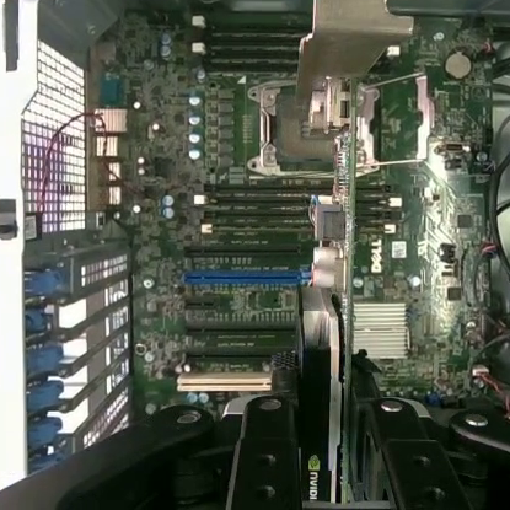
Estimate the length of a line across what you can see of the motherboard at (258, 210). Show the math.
Actual span ~ 29.3 cm
Edge pixels: (109, 215), (484, 203)
Apparent span = sqrt((484 - 109)**2 + (215 - 203)**2) = 375 px
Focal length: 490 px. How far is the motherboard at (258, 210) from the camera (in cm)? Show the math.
Distance = focal length * actual span / apparent span = 490 * 29.3 / 375 = 38.3 cm
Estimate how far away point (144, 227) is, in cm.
37.9
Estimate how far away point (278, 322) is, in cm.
38.3
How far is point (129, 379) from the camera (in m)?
0.38
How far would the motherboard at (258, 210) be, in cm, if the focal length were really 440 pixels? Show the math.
Distance = focal length * actual span / apparent span = 440 * 29.3 / 375 = 34.4 cm
